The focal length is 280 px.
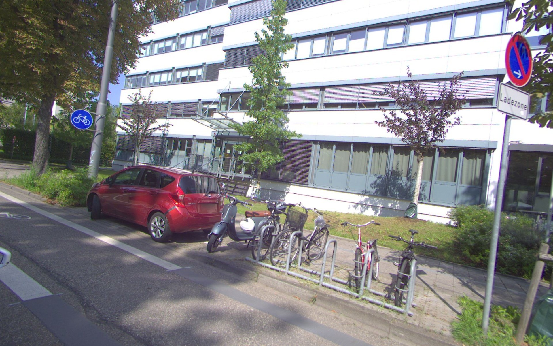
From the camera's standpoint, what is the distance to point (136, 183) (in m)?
6.56

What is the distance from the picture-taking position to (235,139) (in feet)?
70.8

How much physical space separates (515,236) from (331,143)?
976 centimetres

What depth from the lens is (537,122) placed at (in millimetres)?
4102

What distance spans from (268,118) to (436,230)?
28.6ft

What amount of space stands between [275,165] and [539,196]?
1218cm

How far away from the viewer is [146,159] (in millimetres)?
27977

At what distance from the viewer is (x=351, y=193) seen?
15.2 metres

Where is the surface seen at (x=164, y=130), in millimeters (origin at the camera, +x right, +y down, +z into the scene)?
(-9653, -4115, 24149)

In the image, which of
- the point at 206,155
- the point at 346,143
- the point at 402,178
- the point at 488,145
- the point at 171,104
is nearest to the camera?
the point at 488,145

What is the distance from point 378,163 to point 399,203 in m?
2.26

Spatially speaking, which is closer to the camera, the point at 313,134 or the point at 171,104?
the point at 313,134

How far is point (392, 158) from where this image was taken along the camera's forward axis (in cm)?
1432

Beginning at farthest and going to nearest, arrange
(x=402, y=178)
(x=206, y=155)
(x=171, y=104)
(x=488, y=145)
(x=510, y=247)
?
(x=171, y=104) → (x=206, y=155) → (x=402, y=178) → (x=488, y=145) → (x=510, y=247)

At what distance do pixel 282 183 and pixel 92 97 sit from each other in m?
16.4

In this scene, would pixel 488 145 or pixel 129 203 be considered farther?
pixel 488 145

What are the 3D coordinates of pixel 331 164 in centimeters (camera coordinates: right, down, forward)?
(303, -89, 1618)

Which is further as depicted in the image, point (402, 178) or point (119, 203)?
point (402, 178)

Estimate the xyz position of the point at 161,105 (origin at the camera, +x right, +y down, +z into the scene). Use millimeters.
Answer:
(-10405, -6493, 25329)

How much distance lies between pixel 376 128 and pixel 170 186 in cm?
1174

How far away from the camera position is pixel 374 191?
48.2 ft

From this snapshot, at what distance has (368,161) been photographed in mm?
15068

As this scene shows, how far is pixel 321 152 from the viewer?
54.2 feet
